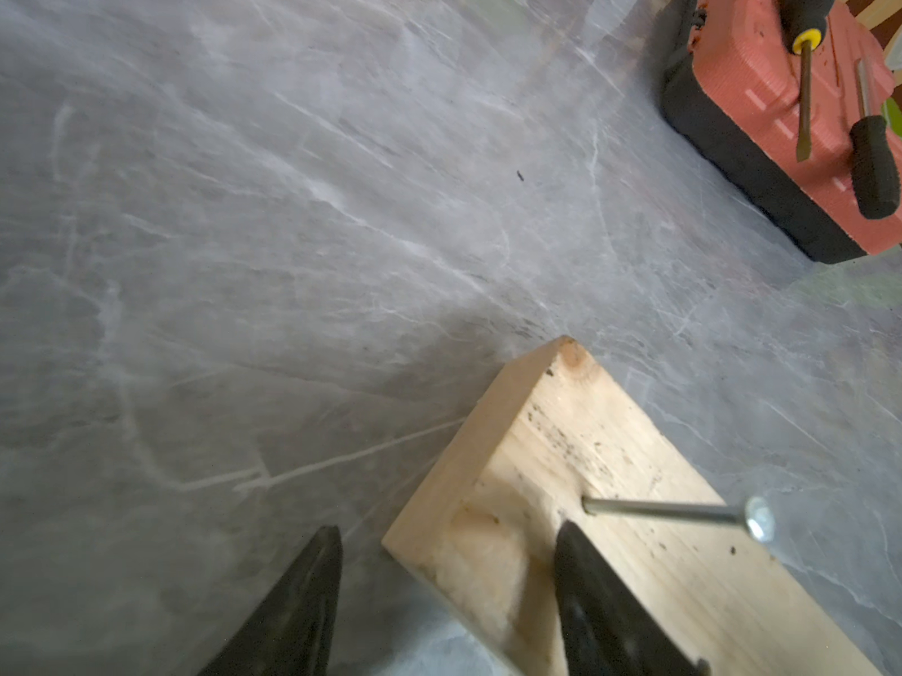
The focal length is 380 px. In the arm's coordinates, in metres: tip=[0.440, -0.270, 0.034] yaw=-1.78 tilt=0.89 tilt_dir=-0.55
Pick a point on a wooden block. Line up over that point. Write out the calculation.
Wooden block: at (557, 437)
Going straight down, the gripper lands at: (444, 548)
Offset right in the picture ≈ 0.032 m
Offset up in the picture ≈ 0.025 m
Picture right, in the arm's axes = (cos(yaw), sin(yaw)) = (cos(-1.78), sin(-1.78)) = (-0.208, -0.978)
Picture up, in the arm's axes = (-sin(yaw), cos(yaw)) = (0.978, -0.208)
Move = offset right × picture right + offset up × picture up = 0.032 × (-0.208, -0.978) + 0.025 × (0.978, -0.208) = (0.018, -0.036) m
Goal = tip + move = (0.440, -0.270) + (0.018, -0.036) = (0.458, -0.306) m
Distance to move = √(0.018² + (-0.036)²) = 0.040 m
Lined up already (within 0.02 m)? 0.040 ≥ 0.02, so no
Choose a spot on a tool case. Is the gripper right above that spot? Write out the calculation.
Tool case: at (730, 99)
Going straight down, the gripper lands at: (444, 548)
Offset right in the picture ≈ 0.197 m
Offset up in the picture ≈ 0.228 m
Picture right, in the arm's axes = (cos(yaw), sin(yaw)) = (cos(-1.78), sin(-1.78)) = (-0.208, -0.978)
Picture up, in the arm's axes = (-sin(yaw), cos(yaw)) = (0.978, -0.208)
Move = offset right × picture right + offset up × picture up = 0.197 × (-0.208, -0.978) + 0.228 × (0.978, -0.208) = (0.182, -0.240) m
Goal = tip + move = (0.440, -0.270) + (0.182, -0.240) = (0.622, -0.510) m
Distance to move = √(0.182² + (-0.240)²) = 0.301 m
Lined up (within 0.02 m)? 0.301 ≥ 0.02, so no
